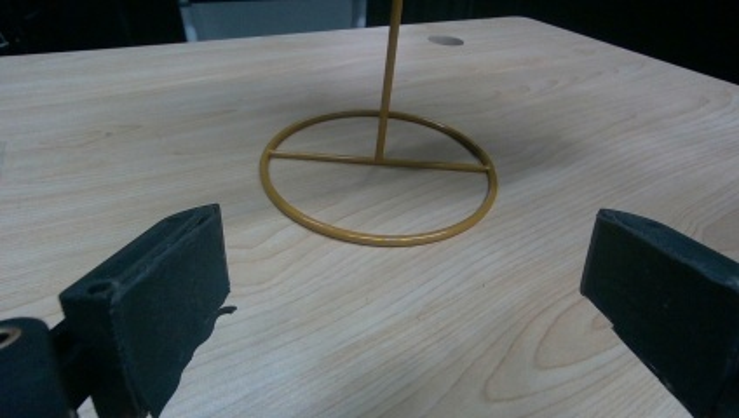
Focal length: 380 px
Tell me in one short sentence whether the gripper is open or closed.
The gripper is open.
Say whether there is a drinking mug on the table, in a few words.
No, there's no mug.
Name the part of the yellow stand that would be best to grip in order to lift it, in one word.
Rod
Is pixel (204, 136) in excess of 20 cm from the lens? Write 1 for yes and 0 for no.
1
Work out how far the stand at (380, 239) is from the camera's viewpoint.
20.2 cm
